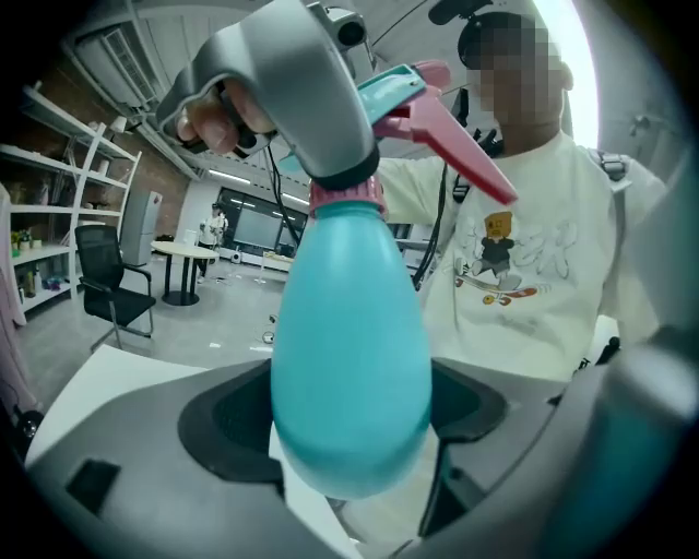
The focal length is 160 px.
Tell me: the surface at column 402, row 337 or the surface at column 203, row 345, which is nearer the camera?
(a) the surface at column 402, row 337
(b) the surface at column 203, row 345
(a)
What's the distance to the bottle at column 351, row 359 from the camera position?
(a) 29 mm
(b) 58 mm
(b)
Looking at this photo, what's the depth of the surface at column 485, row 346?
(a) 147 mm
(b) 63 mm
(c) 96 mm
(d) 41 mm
(a)
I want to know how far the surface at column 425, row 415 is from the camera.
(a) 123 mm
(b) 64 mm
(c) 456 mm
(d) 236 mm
(b)
